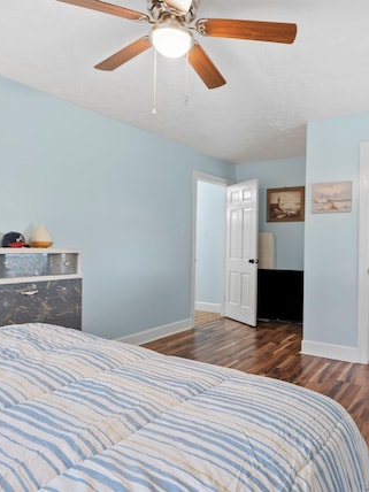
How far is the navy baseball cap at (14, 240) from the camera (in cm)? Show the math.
Endpoints: (0, 244), (28, 244)
Physical span ≈ 22.0 cm
Span in pixels = 28 - 0 = 28 px
Focal length ≈ 350 px
Depth = focal length * physical span / span in pixels = 350 * 22.0 / 28 = 275.0 cm
